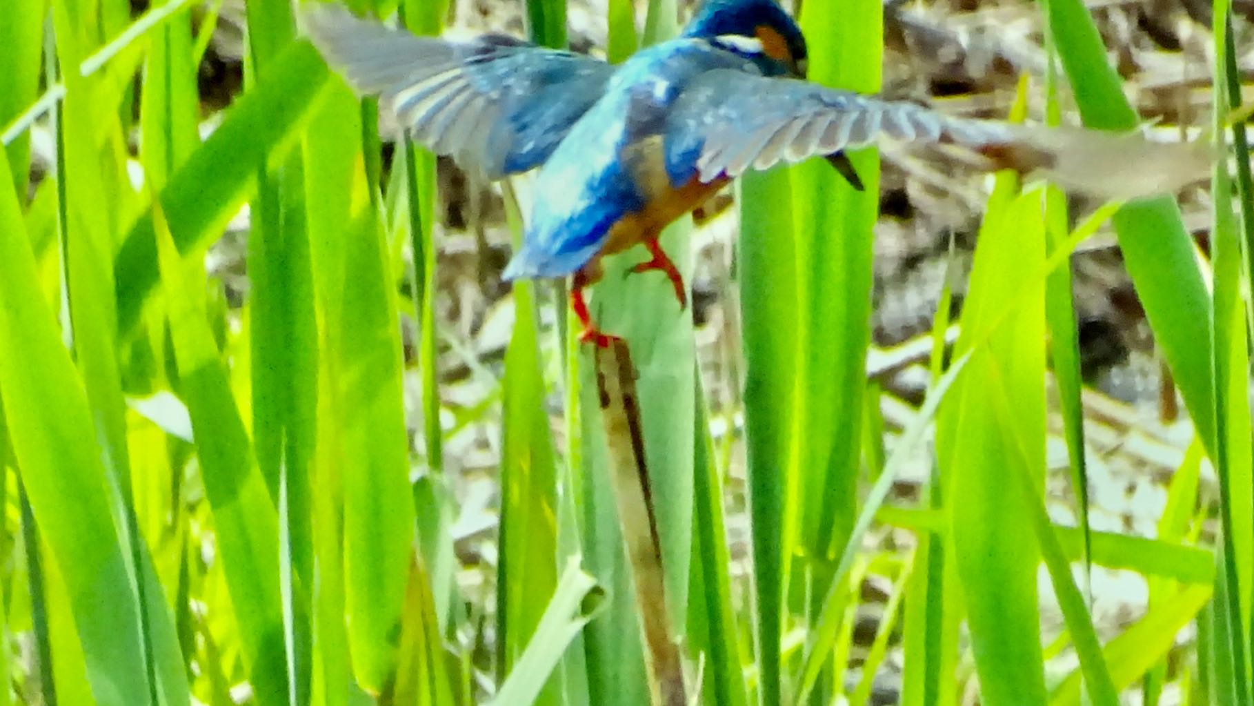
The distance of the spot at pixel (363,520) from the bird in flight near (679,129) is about 24.9 centimetres.
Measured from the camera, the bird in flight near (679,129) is 67.8 centimetres away.
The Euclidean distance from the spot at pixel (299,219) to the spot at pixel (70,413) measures 11.9 centimetres.
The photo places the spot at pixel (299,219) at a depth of 88.8 centimetres.
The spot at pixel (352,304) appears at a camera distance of 86.7 centimetres.
